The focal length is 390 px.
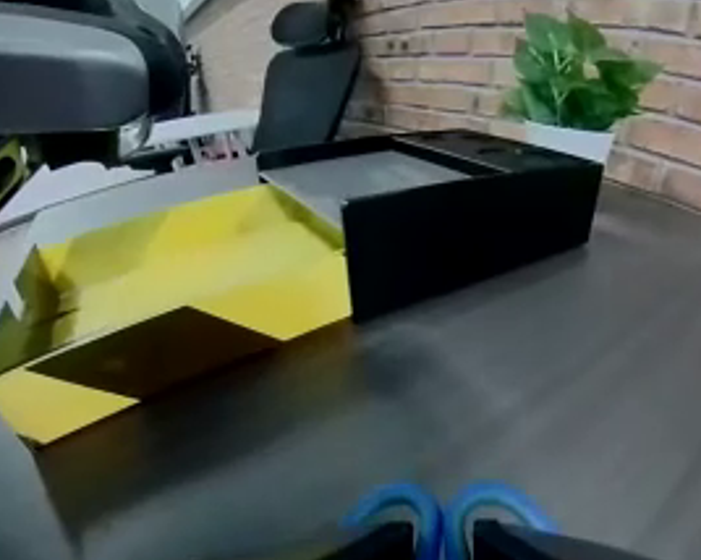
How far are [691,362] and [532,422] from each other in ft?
0.406

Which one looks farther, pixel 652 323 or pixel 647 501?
pixel 652 323

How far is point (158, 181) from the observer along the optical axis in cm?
68.4

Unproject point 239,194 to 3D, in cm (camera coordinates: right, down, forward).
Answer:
(-10.3, -7.8, 37.2)

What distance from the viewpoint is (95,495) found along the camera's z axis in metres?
0.154

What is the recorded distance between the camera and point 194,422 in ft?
0.617

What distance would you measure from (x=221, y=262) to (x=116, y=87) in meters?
0.255

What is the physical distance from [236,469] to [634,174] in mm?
633

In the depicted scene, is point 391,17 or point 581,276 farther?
point 391,17

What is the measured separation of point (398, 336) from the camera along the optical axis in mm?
234

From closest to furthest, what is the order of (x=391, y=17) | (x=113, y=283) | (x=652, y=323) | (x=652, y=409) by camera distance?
(x=652, y=409)
(x=652, y=323)
(x=113, y=283)
(x=391, y=17)

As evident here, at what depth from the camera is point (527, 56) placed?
0.380 m

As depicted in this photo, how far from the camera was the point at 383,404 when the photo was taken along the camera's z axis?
18.7 centimetres

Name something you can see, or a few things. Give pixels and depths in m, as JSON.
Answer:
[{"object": "black box", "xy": [445, 223], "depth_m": 0.250}]

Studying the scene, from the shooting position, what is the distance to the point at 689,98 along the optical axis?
1.301 ft

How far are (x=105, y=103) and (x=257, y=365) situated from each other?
0.159 m

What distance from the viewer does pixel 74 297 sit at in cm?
31.5

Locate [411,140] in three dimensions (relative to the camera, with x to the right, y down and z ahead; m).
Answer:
(0.061, -0.149, 0.412)
